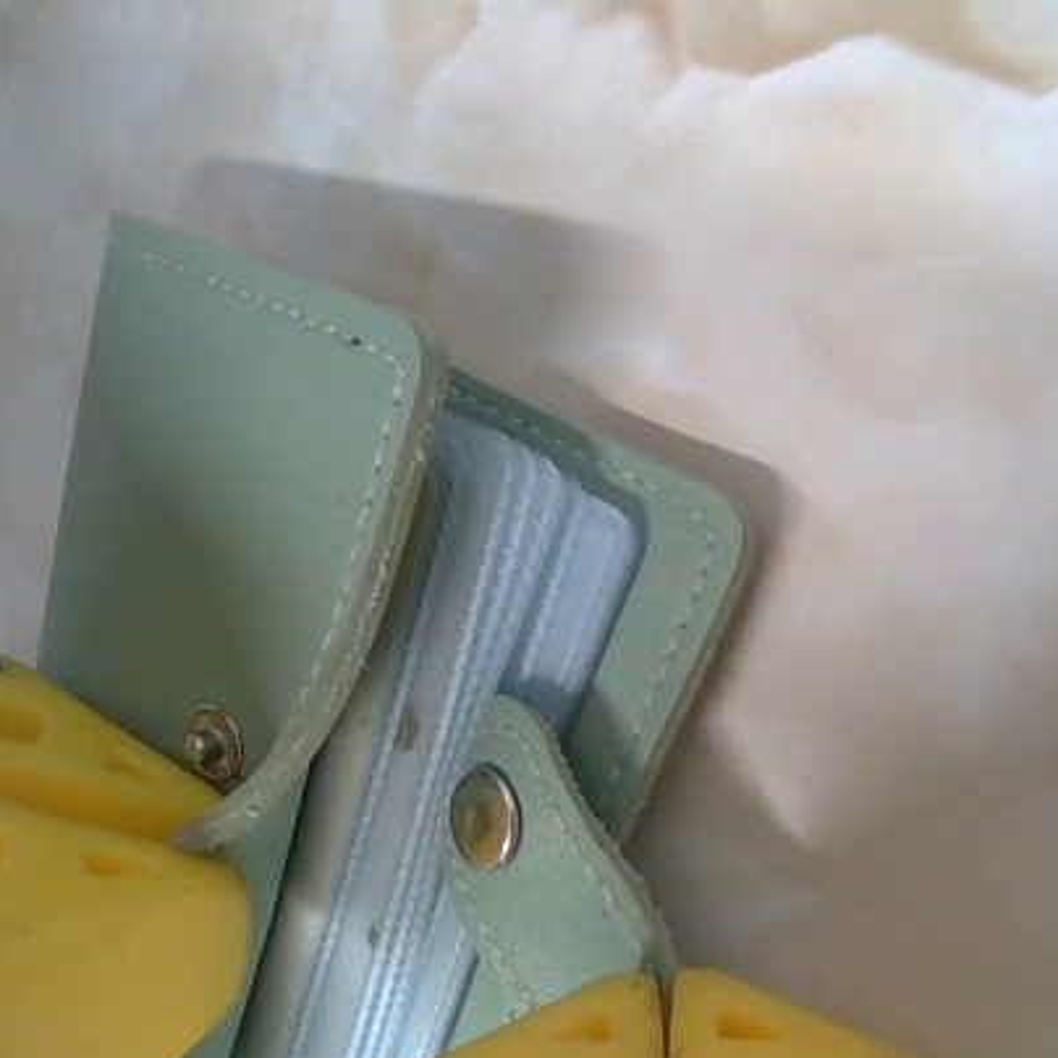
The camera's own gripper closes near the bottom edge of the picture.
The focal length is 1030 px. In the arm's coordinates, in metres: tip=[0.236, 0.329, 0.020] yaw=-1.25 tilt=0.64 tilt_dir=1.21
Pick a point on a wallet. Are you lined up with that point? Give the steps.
Wallet: at (417, 614)
Spot straight below the gripper: (727, 987)
Error right in the image ≈ -0.027 m
Error up in the image ≈ 0.037 m
Image right, in the arm's axes = (cos(yaw), sin(yaw)) = (cos(-1.25), sin(-1.25)) = (0.315, -0.949)
Image up, in the arm's axes = (-sin(yaw), cos(yaw)) = (0.949, 0.315)
Move = error right · image right + error up · image up = -0.027 · (0.315, -0.949) + 0.037 · (0.949, 0.315) = (0.027, 0.037) m
New position = tip + move = (0.236, 0.329) + (0.027, 0.037) = (0.263, 0.366) m
Distance to move = √(0.027² + 0.037²) = 0.046 m
Lined up (within 0.02 m)? 0.046 ≥ 0.02, so no
